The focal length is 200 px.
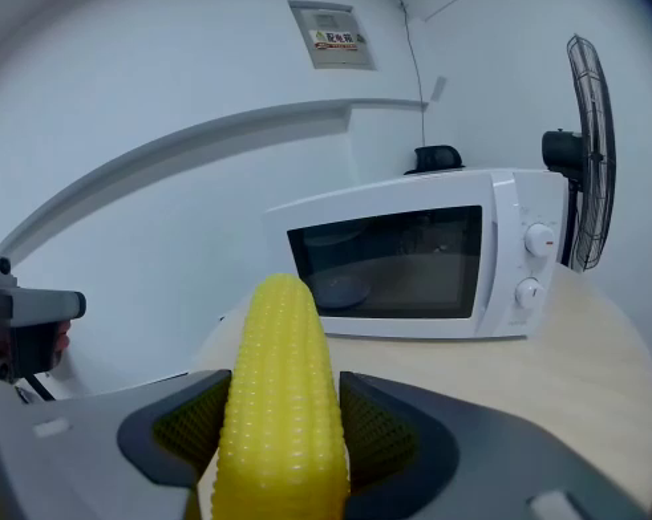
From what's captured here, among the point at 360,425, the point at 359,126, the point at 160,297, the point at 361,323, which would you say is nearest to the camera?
the point at 360,425

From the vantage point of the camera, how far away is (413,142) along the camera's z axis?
51.65 inches

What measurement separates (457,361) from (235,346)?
1.403 ft

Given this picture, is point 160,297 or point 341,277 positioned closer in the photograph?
point 341,277

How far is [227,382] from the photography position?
0.068 m

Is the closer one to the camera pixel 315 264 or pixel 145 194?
pixel 315 264

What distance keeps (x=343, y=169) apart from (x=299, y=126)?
379 mm

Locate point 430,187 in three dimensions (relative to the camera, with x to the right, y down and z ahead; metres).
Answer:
(0.130, -0.089, 0.235)

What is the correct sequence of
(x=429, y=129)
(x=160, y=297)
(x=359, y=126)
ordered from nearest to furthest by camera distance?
(x=160, y=297)
(x=359, y=126)
(x=429, y=129)

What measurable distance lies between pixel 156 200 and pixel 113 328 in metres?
0.908

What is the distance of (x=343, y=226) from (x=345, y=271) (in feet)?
0.236

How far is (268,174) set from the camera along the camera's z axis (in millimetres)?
1083

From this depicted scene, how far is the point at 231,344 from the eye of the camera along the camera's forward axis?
1.325 ft

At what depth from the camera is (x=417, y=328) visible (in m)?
0.313

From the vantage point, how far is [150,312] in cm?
92.4

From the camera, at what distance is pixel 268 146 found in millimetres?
1047

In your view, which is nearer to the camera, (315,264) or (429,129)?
(315,264)

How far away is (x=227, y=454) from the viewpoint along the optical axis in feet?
0.150

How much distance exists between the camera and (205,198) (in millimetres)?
959

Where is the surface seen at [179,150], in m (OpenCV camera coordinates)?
(-0.758, -0.620, 0.840)

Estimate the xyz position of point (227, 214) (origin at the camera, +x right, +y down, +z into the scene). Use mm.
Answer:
(-545, -269, 1032)

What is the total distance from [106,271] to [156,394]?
4.674 ft

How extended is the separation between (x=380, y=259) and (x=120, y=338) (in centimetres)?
162.1
